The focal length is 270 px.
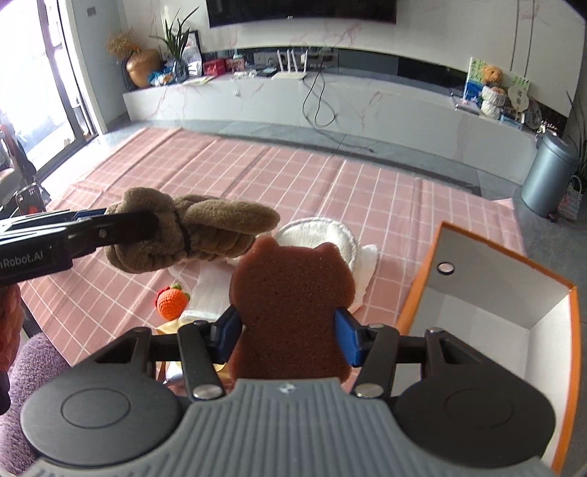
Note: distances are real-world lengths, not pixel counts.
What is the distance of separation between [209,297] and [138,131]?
0.786 meters

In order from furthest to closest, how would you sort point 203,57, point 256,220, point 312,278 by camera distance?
point 203,57 > point 256,220 > point 312,278

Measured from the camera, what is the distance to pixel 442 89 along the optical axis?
1230mm

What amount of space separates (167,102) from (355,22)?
1.518 meters

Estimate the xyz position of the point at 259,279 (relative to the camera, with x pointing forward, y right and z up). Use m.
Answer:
(0.135, -0.014, -0.015)

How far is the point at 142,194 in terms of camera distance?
0.519ft

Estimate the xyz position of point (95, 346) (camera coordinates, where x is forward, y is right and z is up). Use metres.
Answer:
(0.309, -0.280, -0.143)

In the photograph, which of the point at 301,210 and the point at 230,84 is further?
the point at 230,84

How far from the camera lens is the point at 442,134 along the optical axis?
47.65 inches

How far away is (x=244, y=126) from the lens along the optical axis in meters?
1.678

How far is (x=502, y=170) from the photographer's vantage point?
114.0 cm

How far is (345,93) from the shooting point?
51.21 inches

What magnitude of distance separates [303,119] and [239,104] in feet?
1.523

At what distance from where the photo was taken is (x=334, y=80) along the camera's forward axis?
1.336 m

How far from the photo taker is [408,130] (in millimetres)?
1295

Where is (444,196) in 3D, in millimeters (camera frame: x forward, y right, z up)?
(470, 304, 102)

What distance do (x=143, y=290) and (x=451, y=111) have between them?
4.863ft

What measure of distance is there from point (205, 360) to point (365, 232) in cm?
38.2

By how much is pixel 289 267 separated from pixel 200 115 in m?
2.058

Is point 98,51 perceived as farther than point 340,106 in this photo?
Yes

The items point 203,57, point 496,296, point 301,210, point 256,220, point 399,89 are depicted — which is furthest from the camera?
point 203,57

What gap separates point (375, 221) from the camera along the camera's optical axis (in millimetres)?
436
